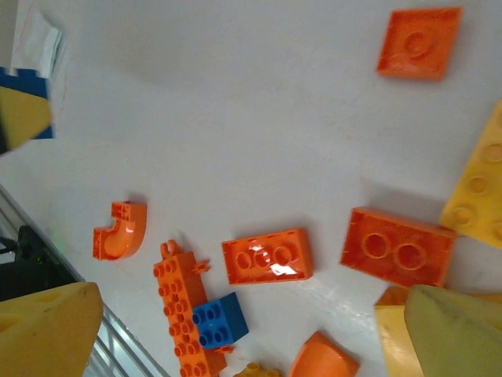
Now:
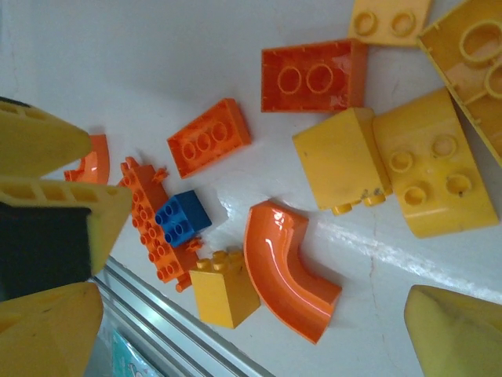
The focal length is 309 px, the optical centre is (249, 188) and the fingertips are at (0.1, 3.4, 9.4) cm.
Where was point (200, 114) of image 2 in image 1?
[264, 232]
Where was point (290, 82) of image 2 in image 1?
[376, 247]
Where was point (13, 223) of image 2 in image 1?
out of view
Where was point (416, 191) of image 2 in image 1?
out of view
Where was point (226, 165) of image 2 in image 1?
[280, 284]
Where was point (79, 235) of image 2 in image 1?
out of view
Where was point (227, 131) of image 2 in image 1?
[291, 258]
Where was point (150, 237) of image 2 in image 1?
[181, 331]
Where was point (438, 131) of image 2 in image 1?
out of view
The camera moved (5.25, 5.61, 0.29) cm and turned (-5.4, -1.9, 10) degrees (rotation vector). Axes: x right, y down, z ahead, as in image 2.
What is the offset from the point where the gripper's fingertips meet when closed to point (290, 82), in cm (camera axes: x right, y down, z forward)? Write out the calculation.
In image 1: (376, 247)
Lens distortion: small
With the camera's turn undone = (376, 247) rotated by (5.4, 1.9, -10) degrees = (393, 194)
Parallax in y = 194 - 82 = 112 px
Pixels from centre = 194 - 188 = 6 px
Depth = (focal length × move down - pixels from centre × move ahead) / parallax = (309 × 5.61 - 6 × 0.29) / 112 = (1733.49 - 1.74) / 112 = 1731.75 / 112 = 15.5 cm
Right of the camera = (x - centre x) × depth / focal length = (290 - 249) × 15.5 / 309 = 2.1 cm
Down from the camera = (y - centre y) × depth / focal length = (82 - 188) × 15.5 / 309 = -5.3 cm
Offset = (right, down, depth) - fingertips = (2.1, -5.3, 15.5) - (0.1, 3.4, 9.4) = (2.0, -8.7, 6.1) cm
Would closing now pinch that exact spot? no
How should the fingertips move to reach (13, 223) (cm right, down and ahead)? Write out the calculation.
In image 1: out of view, so can't triangulate
Estimated depth ≈ 9.8 cm
Right of the camera = (x - centre x) × depth / focal length = (13 - 249) × 9.8 / 309 = -7.5 cm
Down from the camera = (y - centre y) × depth / focal length = (223 - 188) × 9.8 / 309 = 1.1 cm
Offset = (right, down, depth) - fingertips = (-7.5, 1.1, 9.8) - (0.1, 3.4, 9.4) = (-7.6, -2.3, 0.4) cm
Would closing now pinch that exact spot? no
